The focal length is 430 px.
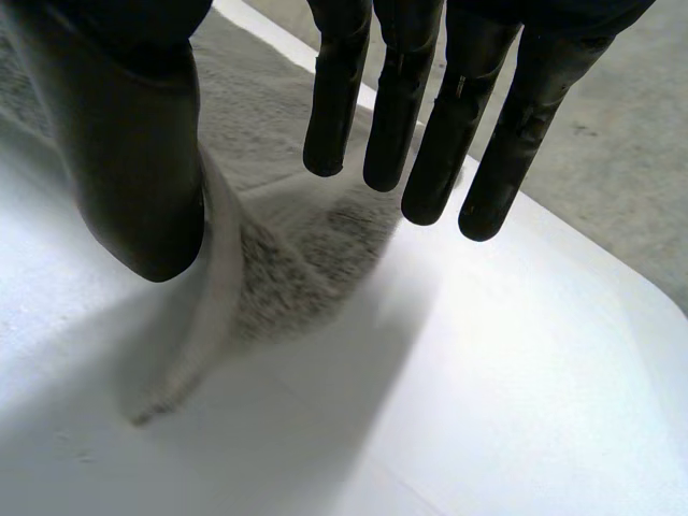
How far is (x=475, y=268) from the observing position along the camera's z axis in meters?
0.289

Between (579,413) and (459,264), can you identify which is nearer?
(579,413)

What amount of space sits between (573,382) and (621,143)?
0.433 metres

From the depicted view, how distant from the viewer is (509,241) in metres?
0.380

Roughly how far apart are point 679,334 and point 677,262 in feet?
0.535

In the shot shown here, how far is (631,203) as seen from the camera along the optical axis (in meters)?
0.555

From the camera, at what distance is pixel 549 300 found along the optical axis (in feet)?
1.024

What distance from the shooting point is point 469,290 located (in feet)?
0.846

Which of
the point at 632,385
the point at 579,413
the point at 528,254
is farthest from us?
the point at 528,254

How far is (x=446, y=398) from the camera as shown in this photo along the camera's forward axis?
18.0cm

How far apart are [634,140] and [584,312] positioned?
327 mm

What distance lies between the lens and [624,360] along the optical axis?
29.9cm

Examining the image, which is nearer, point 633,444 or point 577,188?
point 633,444

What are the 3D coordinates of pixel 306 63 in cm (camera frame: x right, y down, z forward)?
(-4.4, -25.3, 56.1)

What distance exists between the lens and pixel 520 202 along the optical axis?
0.547m

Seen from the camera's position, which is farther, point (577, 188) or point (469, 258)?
point (577, 188)

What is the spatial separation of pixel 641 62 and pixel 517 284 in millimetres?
395

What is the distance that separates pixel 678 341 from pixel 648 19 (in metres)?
0.364

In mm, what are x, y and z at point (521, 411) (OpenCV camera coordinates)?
(85, 73, 196)

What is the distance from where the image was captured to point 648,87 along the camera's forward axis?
0.506m

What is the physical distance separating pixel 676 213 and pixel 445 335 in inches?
20.11

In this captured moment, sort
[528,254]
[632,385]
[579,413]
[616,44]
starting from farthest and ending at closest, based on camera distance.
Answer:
[616,44] → [528,254] → [632,385] → [579,413]

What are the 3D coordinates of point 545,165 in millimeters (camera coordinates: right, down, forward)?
(282, -123, 579)
